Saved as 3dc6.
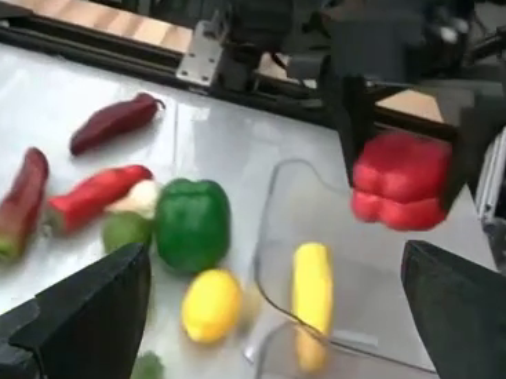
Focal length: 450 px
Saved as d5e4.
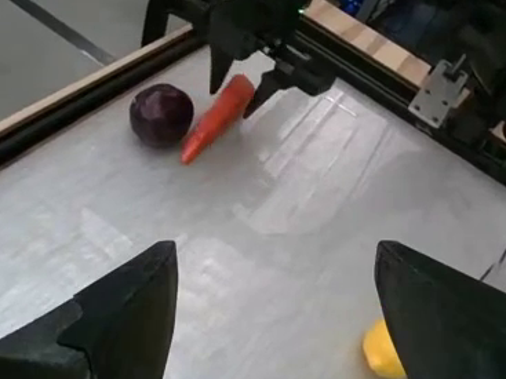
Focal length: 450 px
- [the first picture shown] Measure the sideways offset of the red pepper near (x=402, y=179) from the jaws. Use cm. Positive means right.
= 9.7
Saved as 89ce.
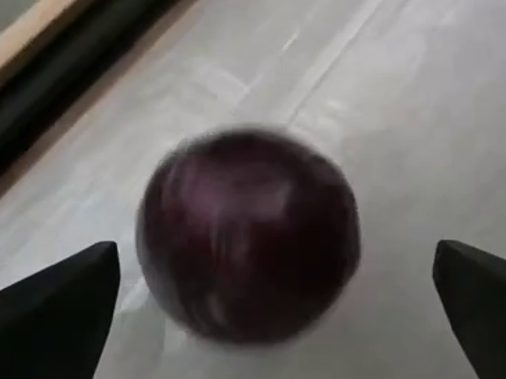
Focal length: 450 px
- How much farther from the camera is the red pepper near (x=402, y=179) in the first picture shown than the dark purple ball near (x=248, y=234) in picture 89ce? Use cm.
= 17.2
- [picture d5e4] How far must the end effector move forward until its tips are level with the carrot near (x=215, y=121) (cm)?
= 39.6
